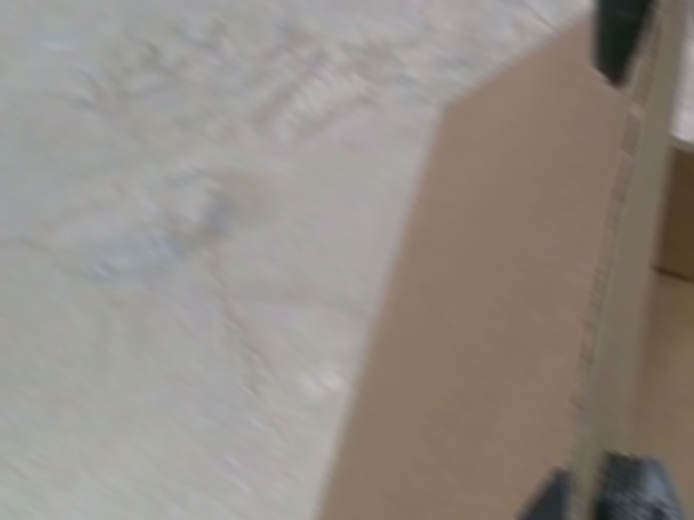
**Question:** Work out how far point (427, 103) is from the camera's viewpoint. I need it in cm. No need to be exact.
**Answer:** 38

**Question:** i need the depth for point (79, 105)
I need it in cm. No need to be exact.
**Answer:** 37

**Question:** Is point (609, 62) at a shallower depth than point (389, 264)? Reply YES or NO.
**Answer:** YES

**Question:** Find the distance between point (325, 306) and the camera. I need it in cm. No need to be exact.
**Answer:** 33

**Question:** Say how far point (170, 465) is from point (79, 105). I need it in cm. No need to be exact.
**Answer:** 12

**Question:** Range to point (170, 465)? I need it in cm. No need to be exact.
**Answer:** 30

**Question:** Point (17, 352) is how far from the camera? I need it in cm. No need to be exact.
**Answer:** 32

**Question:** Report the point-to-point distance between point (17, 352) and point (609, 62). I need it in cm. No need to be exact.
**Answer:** 20

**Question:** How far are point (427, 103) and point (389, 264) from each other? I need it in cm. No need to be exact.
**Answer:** 7

